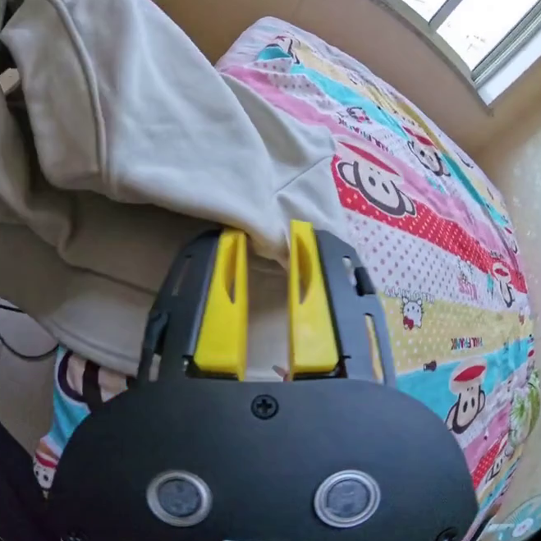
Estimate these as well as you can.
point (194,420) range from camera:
1.8 in
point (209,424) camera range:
1.8 in
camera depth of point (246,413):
1.9 in
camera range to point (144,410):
1.9 in
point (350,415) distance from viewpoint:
1.9 in
